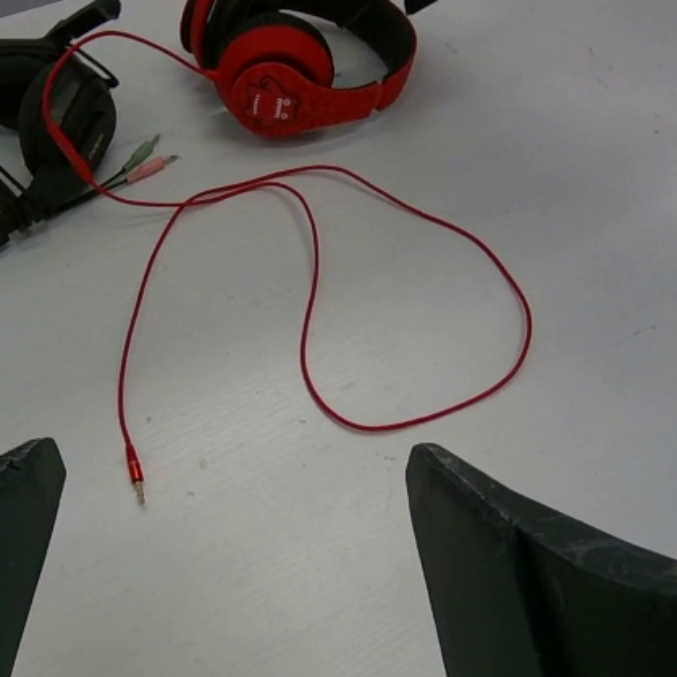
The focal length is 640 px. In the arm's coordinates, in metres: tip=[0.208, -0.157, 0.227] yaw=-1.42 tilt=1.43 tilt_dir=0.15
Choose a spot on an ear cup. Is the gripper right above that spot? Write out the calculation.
Ear cup: at (275, 37)
Going straight down, the gripper lands at: (236, 626)
Error right in the image: about 0.021 m
Error up in the image: about 0.376 m
Image right, in the arm's axes = (cos(yaw), sin(yaw)) = (cos(-1.42), sin(-1.42)) = (0.150, -0.989)
Image up, in the arm's axes = (-sin(yaw), cos(yaw)) = (0.989, 0.150)
Move = error right * image right + error up * image up = 0.021 * (0.150, -0.989) + 0.376 * (0.989, 0.150) = (0.375, 0.036) m
Target = tip + move = (0.208, -0.157) + (0.375, 0.036) = (0.583, -0.121) m
Distance to move = sqrt(0.375^2 + 0.036^2) = 0.377 m
Lined up (within 0.02 m)? 0.377 >= 0.02, so no
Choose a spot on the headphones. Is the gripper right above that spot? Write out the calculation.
Headphones: at (2, 78)
Going straight down, the gripper lands at: (236, 626)
Error right in the image: about -0.176 m
Error up in the image: about 0.361 m
Image right, in the arm's axes = (cos(yaw), sin(yaw)) = (cos(-1.42), sin(-1.42)) = (0.150, -0.989)
Image up, in the arm's axes = (-sin(yaw), cos(yaw)) = (0.989, 0.150)
Move = error right * image right + error up * image up = -0.176 * (0.150, -0.989) + 0.361 * (0.989, 0.150) = (0.331, 0.228) m
Target = tip + move = (0.208, -0.157) + (0.331, 0.228) = (0.539, 0.071) m
Distance to move = sqrt(0.331^2 + 0.228^2) = 0.402 m
Lined up (within 0.02 m)? 0.402 >= 0.02, so no
